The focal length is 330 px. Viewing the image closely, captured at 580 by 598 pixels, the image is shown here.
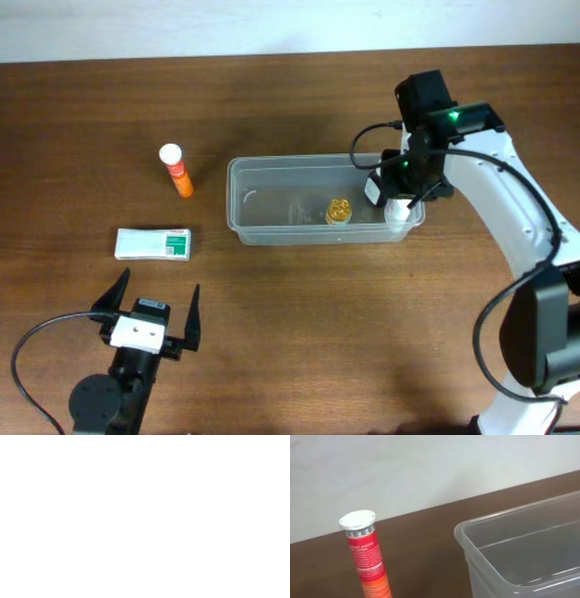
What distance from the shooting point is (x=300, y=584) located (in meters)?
0.47

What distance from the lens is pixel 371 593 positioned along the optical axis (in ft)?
1.06

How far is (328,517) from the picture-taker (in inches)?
24.19

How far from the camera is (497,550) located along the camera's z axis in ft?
1.18

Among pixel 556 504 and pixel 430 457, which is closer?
pixel 556 504

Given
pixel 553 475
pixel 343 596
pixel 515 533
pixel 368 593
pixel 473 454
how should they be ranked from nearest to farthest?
pixel 368 593, pixel 515 533, pixel 343 596, pixel 473 454, pixel 553 475

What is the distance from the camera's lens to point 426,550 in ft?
1.66

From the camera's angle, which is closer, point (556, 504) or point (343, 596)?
point (556, 504)

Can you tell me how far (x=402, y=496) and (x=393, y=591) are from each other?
26.2cm

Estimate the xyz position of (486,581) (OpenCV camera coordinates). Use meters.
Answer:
(0.043, 0.055, 0.275)

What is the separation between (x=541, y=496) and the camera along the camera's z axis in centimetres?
62.6

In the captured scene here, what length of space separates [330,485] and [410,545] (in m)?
0.20

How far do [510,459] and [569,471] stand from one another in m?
0.15

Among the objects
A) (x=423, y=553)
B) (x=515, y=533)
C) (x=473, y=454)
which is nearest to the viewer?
(x=515, y=533)

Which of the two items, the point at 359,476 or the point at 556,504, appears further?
the point at 359,476

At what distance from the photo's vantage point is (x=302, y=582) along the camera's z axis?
0.47 metres

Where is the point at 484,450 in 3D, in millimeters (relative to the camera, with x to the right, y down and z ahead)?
(94, -126, 655)

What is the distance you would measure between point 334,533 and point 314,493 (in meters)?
0.08

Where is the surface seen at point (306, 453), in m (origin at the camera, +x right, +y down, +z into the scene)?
(-0.223, -0.108, 0.566)

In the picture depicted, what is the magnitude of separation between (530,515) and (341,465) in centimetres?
36.7

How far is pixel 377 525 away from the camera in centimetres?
62.3

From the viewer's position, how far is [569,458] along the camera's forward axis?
0.71m

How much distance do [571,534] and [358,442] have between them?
1.265 ft
